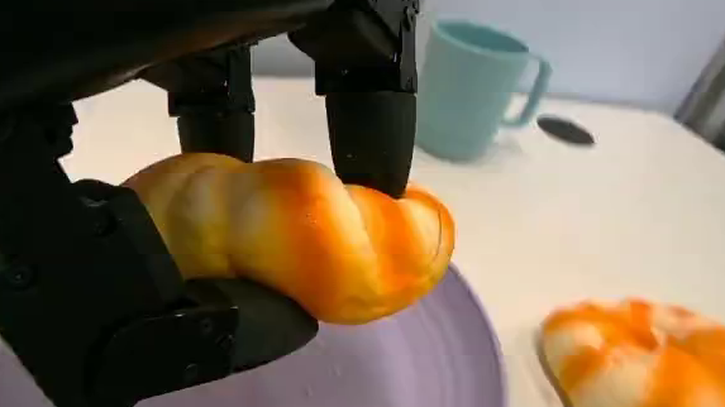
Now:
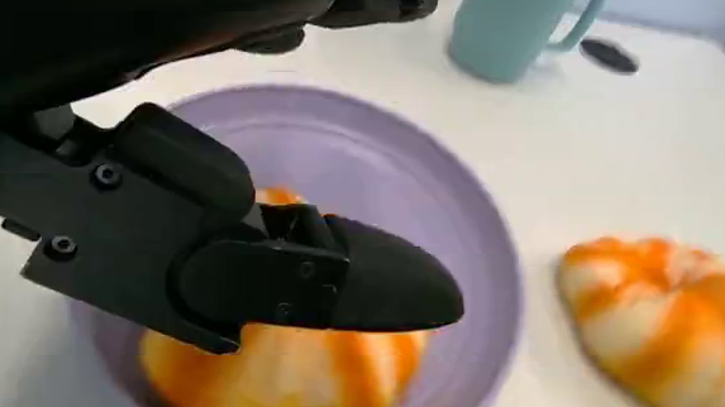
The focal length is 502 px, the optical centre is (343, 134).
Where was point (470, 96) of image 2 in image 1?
[434, 175]
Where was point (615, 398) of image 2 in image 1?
out of view
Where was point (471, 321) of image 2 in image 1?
[451, 402]
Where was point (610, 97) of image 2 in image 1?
[571, 169]
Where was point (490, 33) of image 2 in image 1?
[447, 113]
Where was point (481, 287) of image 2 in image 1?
[459, 363]
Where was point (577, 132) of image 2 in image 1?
[543, 202]
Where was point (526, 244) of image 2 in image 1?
[504, 317]
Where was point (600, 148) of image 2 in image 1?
[568, 217]
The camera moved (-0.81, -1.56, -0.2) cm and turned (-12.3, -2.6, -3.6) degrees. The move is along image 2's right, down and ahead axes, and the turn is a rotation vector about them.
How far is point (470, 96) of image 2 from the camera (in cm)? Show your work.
In image 1: (434, 175)
Lens distortion: small
Corrected for the turn = (434, 175) rotated by (12.3, 2.6, 3.6) degrees = (459, 73)
Parallax in y = 73 - 96 = -23 px
Pixels from centre = 73 - 134 = -61 px
Depth = (focal length * move down - pixels from centre * move ahead) / parallax = (502 * (-1.56) - (-61) * (-0.2)) / (-23) = (-783.12 - 12.2) / (-23) = -795.32 / (-23) = 34.6 cm
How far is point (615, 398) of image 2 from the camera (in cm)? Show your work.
In image 1: out of view, so can't triangulate
Depth ~ 21.3 cm
